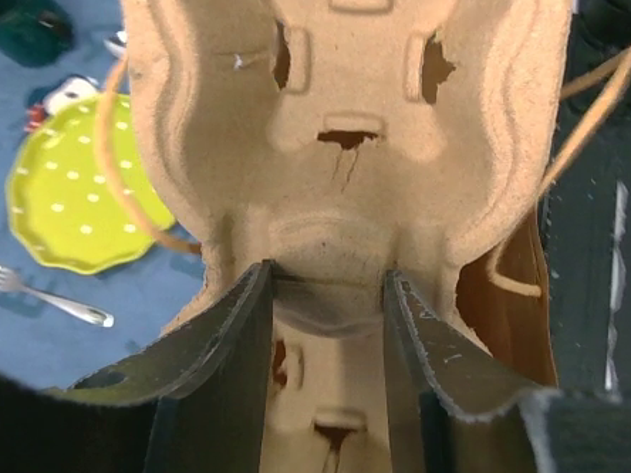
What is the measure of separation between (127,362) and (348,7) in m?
0.11

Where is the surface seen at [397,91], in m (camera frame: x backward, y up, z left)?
(-0.153, 0.040, -0.023)

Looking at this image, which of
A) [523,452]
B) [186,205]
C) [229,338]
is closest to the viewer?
[523,452]

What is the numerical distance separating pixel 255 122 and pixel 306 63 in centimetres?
2.2

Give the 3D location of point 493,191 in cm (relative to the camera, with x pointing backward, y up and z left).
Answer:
(-12.8, 1.1, -4.2)

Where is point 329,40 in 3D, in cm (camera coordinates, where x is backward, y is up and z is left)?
(-15.1, 5.4, -0.4)

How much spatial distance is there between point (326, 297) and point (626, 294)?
1.389 feet

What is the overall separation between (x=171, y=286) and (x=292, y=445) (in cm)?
39.6

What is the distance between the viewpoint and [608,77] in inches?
20.51

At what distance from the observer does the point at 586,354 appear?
18.40 inches

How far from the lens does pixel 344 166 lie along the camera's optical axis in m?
0.15

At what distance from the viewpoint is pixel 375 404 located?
0.17 m

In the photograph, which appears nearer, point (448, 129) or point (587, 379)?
point (448, 129)

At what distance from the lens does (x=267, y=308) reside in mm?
134

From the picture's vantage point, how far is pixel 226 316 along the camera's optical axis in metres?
0.11

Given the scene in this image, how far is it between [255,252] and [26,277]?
509mm

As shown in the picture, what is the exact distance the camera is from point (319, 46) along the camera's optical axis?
153 mm

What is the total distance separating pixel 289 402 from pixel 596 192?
1.428 feet

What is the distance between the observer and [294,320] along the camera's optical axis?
6.16 inches

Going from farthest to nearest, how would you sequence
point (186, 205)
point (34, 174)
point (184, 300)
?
point (34, 174) > point (184, 300) > point (186, 205)

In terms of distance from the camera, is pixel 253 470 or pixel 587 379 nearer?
pixel 253 470

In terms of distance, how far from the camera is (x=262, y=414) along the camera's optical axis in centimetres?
12.9

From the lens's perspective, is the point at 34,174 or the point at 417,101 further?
the point at 34,174
